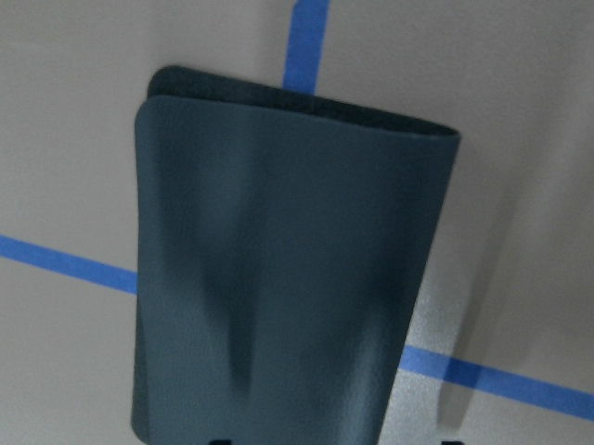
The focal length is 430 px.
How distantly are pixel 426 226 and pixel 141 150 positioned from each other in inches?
3.74

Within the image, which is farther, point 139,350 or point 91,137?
point 139,350

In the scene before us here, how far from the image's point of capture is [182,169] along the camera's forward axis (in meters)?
0.139

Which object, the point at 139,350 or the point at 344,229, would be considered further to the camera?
the point at 139,350

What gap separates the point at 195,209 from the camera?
14.2 cm

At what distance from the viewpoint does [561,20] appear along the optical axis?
0.108 metres

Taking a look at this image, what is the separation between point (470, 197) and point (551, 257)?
0.099 ft

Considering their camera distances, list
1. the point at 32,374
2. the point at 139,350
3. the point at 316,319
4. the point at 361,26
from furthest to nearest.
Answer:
the point at 32,374 → the point at 139,350 → the point at 316,319 → the point at 361,26

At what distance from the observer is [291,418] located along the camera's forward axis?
0.157m

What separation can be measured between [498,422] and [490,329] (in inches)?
1.50

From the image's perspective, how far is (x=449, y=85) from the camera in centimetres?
11.8

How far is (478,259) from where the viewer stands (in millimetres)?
133

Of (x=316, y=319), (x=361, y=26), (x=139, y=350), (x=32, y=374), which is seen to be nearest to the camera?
(x=361, y=26)

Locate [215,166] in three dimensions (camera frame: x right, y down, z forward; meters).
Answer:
(-0.026, -0.017, 0.135)

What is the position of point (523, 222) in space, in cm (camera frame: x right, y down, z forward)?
(6.7, 0.1, 12.6)

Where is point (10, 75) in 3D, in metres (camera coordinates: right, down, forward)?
(-0.101, -0.052, 0.151)

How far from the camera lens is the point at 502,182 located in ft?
0.405

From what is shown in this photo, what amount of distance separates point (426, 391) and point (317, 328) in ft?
0.160

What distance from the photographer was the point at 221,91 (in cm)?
13.3

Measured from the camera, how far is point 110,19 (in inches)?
5.32

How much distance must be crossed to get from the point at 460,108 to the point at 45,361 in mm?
205

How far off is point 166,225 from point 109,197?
0.028 m

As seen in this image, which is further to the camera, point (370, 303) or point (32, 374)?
point (32, 374)
